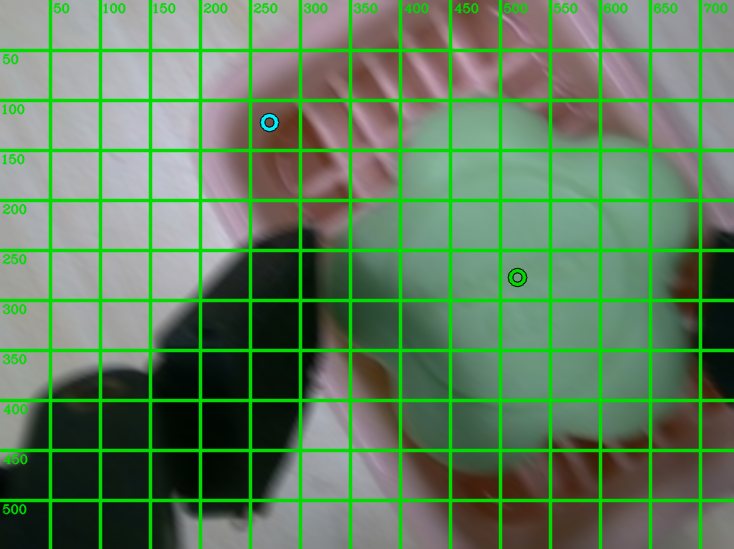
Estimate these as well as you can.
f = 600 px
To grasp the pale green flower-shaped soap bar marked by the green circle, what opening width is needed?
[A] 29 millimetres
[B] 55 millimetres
B
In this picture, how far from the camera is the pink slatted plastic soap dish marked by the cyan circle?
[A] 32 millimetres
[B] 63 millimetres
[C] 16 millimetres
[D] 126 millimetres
D
